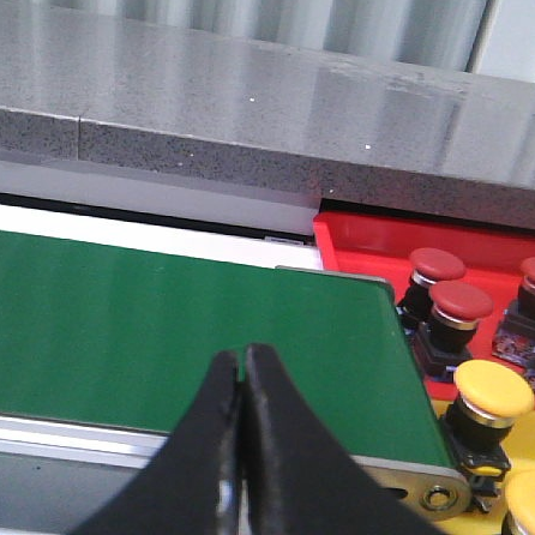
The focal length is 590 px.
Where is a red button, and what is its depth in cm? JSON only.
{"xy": [436, 264], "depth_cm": 40.4}
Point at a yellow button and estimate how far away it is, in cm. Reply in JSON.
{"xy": [486, 384], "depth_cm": 29.6}
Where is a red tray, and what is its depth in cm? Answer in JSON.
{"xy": [358, 244], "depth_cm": 56.1}
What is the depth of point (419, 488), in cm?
25.0
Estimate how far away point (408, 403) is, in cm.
28.5
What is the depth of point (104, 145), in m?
0.516
